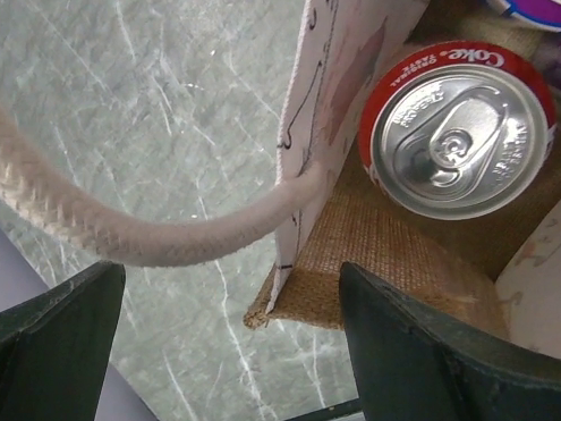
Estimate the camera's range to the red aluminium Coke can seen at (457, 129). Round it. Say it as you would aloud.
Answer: Fifteen centimetres.
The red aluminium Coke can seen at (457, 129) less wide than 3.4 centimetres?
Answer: No.
